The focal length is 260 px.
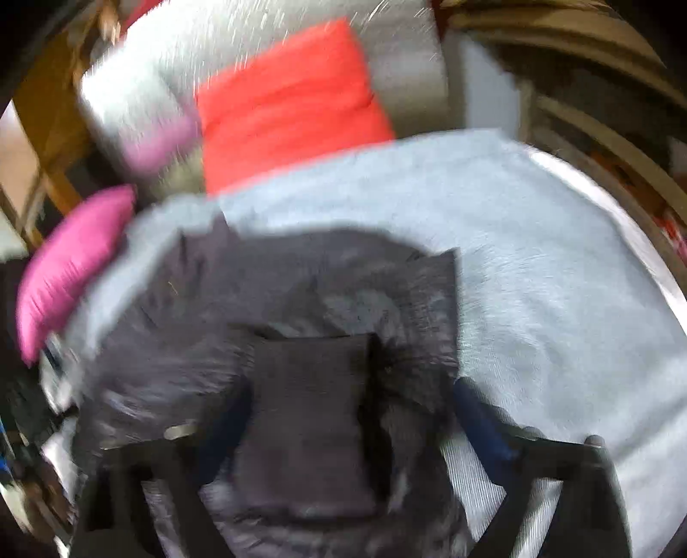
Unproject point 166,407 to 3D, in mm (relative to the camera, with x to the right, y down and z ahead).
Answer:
(-142, 86, 159)

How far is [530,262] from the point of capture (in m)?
0.158

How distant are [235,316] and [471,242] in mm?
191

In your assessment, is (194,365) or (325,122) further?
(325,122)

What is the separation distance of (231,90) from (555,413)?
0.698 meters

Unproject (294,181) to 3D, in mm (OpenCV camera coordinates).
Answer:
(-71, -161, 334)

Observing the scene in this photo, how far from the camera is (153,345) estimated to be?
0.689 ft

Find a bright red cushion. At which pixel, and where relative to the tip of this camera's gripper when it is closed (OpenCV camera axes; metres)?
(288,107), offset (-0.107, -0.385, 0.251)

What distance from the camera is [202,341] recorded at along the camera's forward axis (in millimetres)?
188

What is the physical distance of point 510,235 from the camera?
17.7cm

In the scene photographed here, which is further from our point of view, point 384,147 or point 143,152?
point 143,152

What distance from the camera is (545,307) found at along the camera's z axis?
0.136m

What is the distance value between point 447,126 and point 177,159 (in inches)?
30.20

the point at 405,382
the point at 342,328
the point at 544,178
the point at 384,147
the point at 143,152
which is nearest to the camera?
the point at 405,382

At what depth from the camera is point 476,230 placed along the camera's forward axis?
190 mm

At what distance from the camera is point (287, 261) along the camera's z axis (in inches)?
8.04

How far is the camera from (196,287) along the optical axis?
23.6 cm
